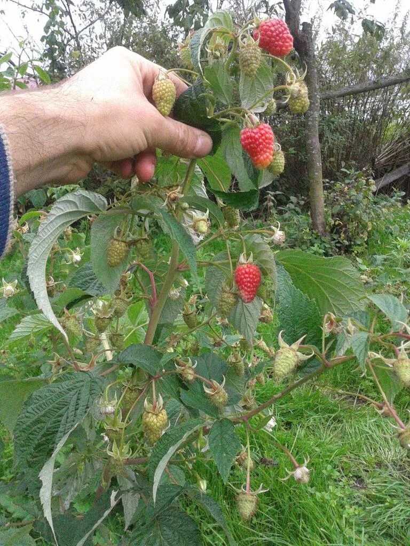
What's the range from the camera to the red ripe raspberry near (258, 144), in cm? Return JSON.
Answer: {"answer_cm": 36.0}
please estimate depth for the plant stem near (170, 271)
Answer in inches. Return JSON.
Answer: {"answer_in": 16.4}
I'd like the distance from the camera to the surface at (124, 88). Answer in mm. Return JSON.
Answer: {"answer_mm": 419}
